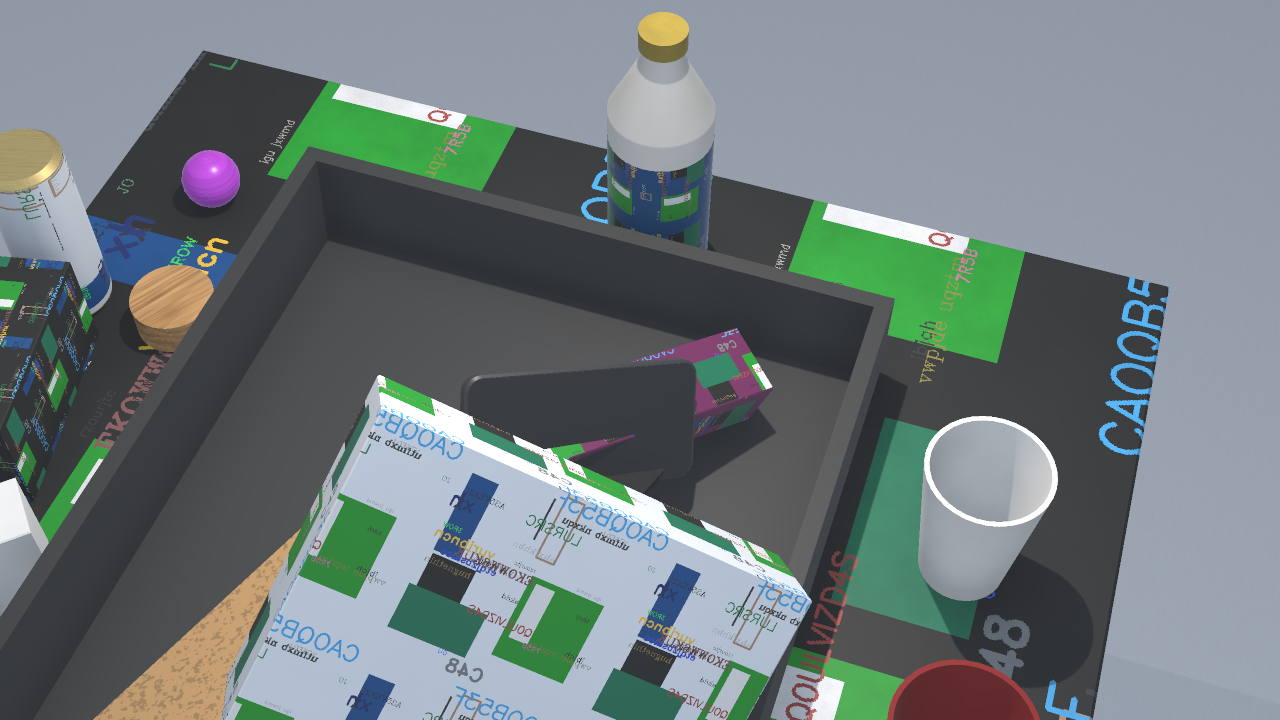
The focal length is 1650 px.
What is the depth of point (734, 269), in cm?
103.3
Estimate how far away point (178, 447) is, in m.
1.004
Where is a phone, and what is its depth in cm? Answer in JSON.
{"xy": [596, 411], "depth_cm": 94.7}
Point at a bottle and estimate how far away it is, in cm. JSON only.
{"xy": [661, 139], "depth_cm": 99.5}
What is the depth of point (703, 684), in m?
0.785
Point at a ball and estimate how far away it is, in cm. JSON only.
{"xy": [210, 178], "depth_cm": 113.3}
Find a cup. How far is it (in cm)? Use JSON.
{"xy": [986, 488], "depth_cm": 97.1}
